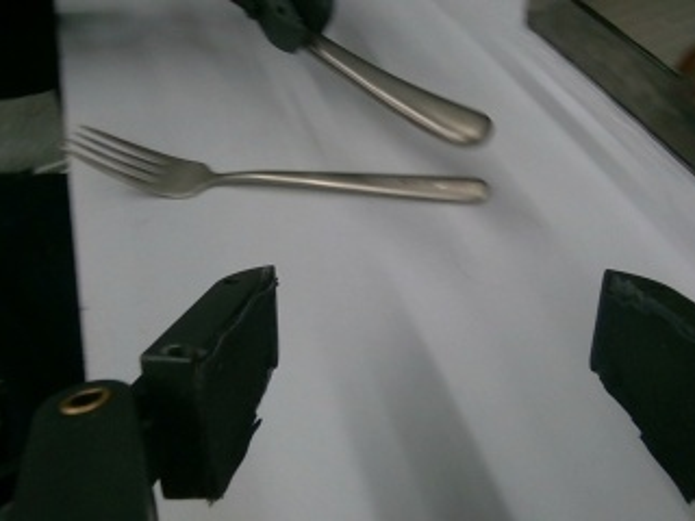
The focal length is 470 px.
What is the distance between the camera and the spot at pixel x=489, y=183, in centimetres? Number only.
20.5

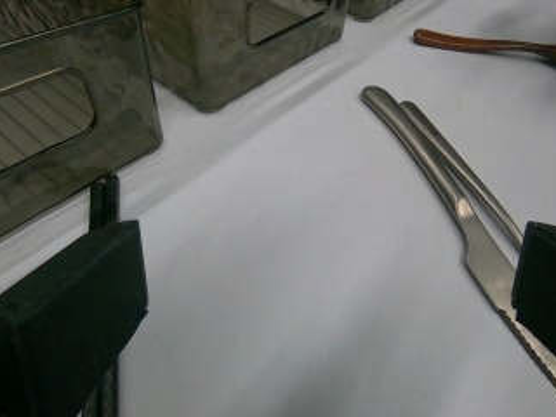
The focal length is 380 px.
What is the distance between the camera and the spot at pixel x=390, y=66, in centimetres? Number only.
28.5

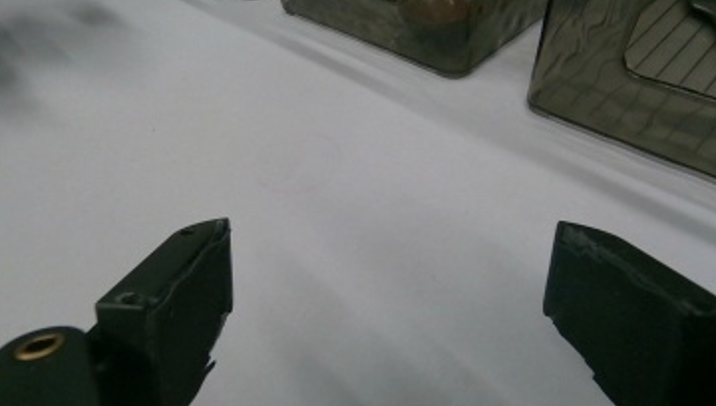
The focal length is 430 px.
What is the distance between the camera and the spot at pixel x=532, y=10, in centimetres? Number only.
24.2

